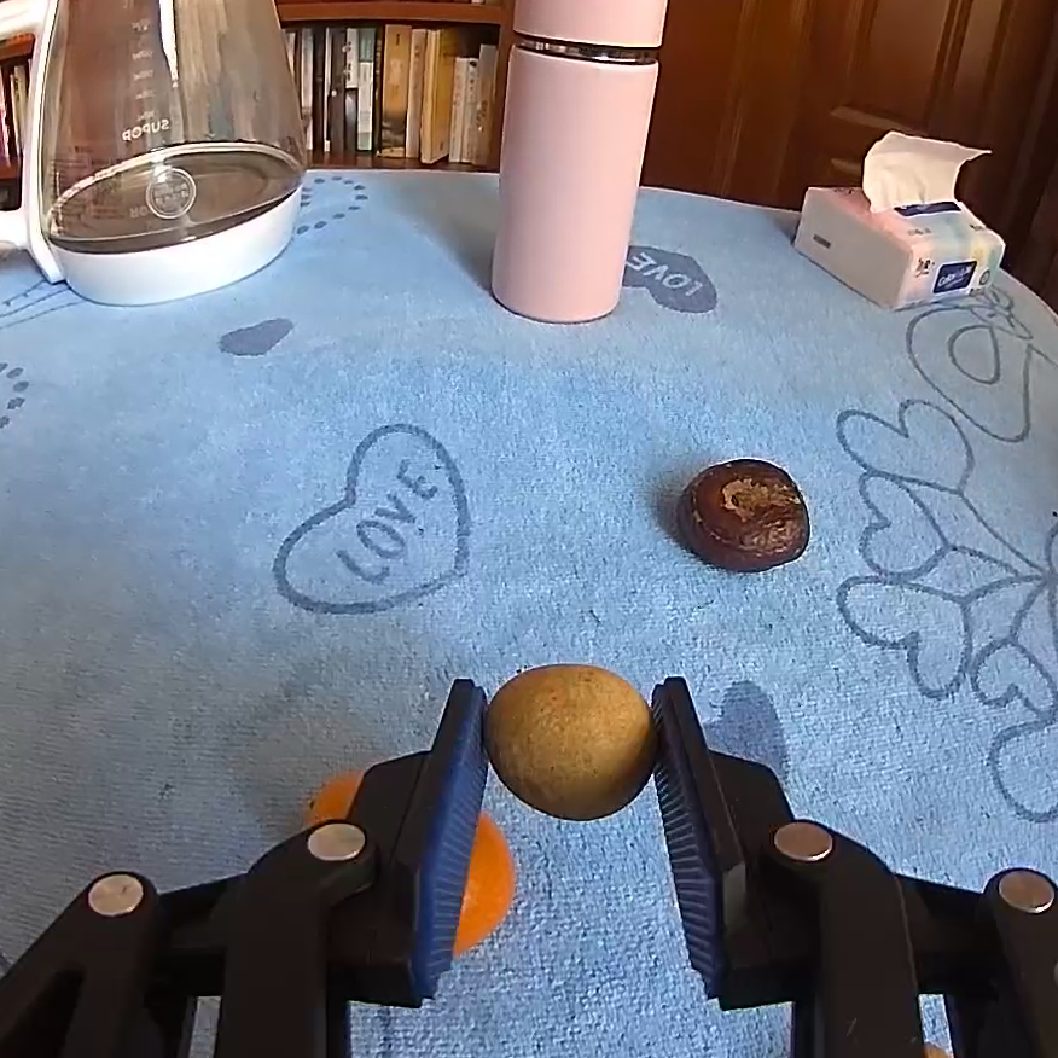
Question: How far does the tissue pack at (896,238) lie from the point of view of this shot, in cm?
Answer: Around 38.6 cm.

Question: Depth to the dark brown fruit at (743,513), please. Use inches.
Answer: It's roughly 8.8 in from the lens.

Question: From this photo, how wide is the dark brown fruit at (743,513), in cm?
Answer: 4.0 cm or so.

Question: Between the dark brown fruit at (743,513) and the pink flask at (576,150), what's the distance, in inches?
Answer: About 6.7 in.

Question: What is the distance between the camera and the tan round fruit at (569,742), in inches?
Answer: Depth: 4.2 in.

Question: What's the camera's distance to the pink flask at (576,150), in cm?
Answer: Roughly 28.5 cm.

